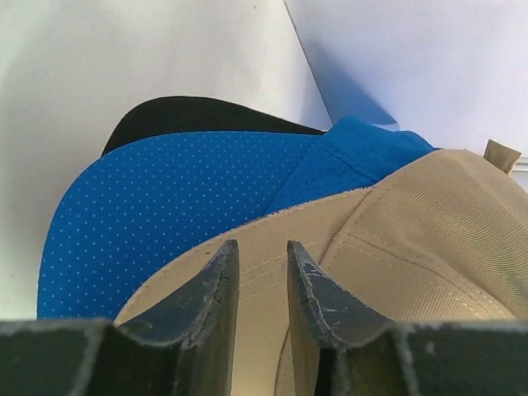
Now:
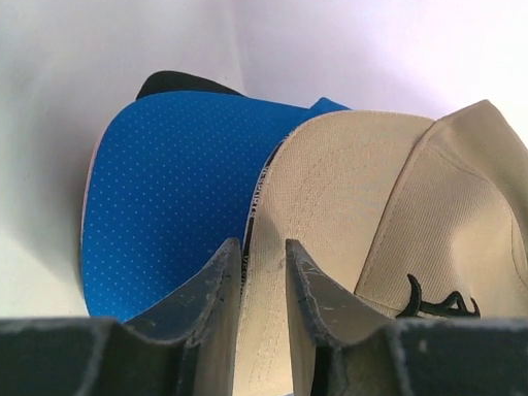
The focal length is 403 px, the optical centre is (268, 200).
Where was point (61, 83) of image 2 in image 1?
[19, 157]
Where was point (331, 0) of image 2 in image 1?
out of view
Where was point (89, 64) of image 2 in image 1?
[50, 112]
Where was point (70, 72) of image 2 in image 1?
[28, 138]
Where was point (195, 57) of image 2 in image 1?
[204, 3]
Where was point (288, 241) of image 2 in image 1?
on the gripper
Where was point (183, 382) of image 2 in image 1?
on the gripper
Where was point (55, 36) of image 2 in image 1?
out of view
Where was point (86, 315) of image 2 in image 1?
hidden
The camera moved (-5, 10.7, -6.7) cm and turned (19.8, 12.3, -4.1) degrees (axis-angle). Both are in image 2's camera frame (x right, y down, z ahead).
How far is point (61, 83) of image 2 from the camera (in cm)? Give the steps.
Same point in image 1: (19, 157)
Lens distortion: small
Corrected for the turn = (19, 157) rotated by (-19.8, -12.3, 4.1) degrees = (-128, 279)
Disparity in y = 279 - 83 = 196 px
Pixels from centre = 279 - 200 = 79 px
Depth = (focal length × move down - pixels from centre × move ahead) / disparity = (403 × 10.7 - 79 × (-6.7)) / 196 = (4312.1 - (-529.3)) / 196 = 4841.4 / 196 = 24.7 cm
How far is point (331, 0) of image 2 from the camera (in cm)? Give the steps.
Same point in image 1: out of view, so can't triangulate
Depth ≈ 54.6 cm
